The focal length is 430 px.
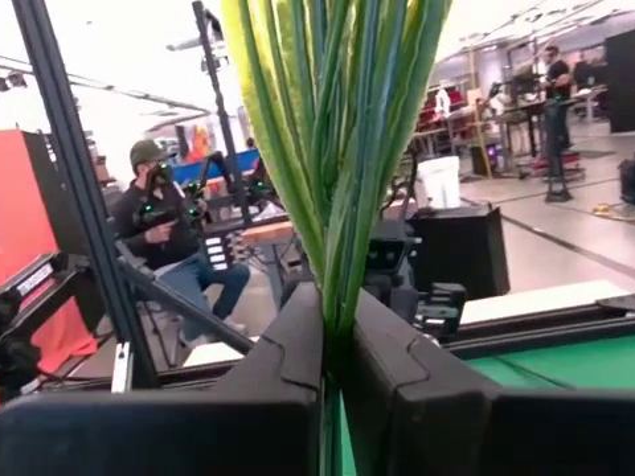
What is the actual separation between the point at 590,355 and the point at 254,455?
64.3 cm

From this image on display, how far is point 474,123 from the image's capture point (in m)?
4.958

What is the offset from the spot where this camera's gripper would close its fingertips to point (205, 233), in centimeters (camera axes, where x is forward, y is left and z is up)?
(193.9, 54.7, 4.1)

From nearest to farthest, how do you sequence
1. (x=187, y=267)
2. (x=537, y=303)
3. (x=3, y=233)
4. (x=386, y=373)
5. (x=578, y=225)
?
(x=386, y=373) < (x=537, y=303) < (x=187, y=267) < (x=3, y=233) < (x=578, y=225)

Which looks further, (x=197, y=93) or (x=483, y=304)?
(x=197, y=93)

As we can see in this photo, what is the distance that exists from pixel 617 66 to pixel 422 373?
5.391m

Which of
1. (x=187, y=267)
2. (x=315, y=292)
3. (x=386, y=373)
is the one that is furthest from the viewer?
(x=187, y=267)

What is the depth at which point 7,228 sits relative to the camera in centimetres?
271.5

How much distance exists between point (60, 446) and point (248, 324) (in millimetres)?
2940

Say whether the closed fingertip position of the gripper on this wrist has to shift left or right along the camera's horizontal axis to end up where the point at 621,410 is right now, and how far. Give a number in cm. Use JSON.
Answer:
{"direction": "right", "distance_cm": 2.4}

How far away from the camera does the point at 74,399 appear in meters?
0.033

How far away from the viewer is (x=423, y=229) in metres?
2.638

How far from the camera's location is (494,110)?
4856mm

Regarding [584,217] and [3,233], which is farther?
[584,217]

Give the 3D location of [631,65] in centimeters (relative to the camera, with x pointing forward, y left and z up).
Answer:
(420.0, -288.3, 159.5)

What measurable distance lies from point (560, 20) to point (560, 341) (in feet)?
16.306

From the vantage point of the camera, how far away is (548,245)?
11.027 feet

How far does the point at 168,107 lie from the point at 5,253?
2.586 meters

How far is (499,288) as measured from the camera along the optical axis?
8.321 ft

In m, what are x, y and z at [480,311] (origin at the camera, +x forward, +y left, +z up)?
(0.724, -0.264, -0.119)

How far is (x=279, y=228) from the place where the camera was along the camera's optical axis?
1.889 m

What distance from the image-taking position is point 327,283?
90 mm

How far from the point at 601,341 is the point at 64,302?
89.6cm

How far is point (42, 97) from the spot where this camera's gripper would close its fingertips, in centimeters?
61.7

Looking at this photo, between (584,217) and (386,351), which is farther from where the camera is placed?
(584,217)

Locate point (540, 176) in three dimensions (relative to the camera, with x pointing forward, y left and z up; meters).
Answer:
(4.872, -2.405, 0.671)

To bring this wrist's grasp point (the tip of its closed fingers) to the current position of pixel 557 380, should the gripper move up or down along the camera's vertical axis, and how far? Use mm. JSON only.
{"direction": "down", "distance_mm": 148}
